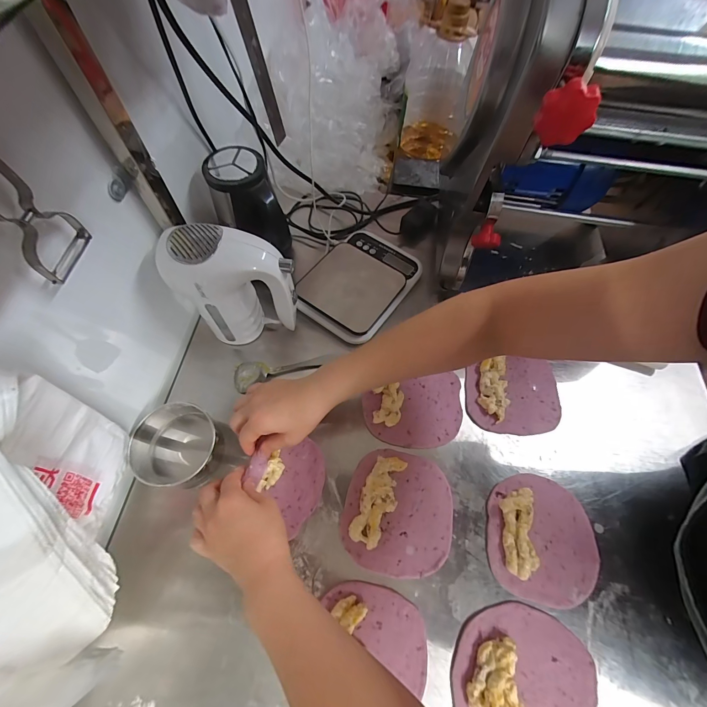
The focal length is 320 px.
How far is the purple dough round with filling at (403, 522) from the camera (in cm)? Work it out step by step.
Opposite edges: (395, 450), (395, 578)
Physical span ≈ 15.8 cm
Span in pixels = 578 - 450 = 128 px
Distance = focal length * physical span / span in pixels = 320 * 15.8 / 128 = 39.5 cm
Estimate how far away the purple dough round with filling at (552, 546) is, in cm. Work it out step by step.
Opposite edges: (542, 476), (543, 607)
Physical span ≈ 15.8 cm
Span in pixels = sqrt((543 - 542)^2 + (607 - 476)^2) = 131 px
Distance = focal length * physical span / span in pixels = 320 * 15.8 / 131 = 38.6 cm
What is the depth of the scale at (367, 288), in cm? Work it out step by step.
Opposite edges: (388, 241), (321, 326)
Physical span ≈ 17.7 cm
Span in pixels = sqrt((388 - 321)^2 + (326 - 241)^2) = 108 px
Distance = focal length * physical span / span in pixels = 320 * 17.7 / 108 = 52.4 cm
